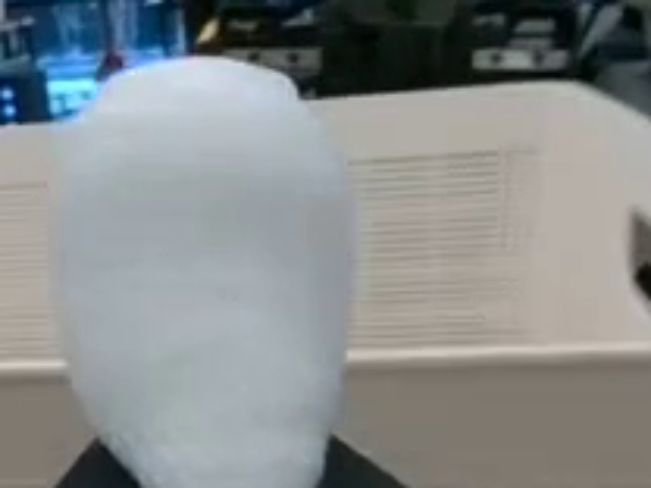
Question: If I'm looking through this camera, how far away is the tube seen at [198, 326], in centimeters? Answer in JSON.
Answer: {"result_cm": 8.7}

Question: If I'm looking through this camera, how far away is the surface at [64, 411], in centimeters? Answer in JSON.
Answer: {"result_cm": 16.5}

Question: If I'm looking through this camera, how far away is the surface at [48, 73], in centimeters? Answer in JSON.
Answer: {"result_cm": 540.9}

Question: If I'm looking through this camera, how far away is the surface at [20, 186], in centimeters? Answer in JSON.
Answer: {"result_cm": 44.8}

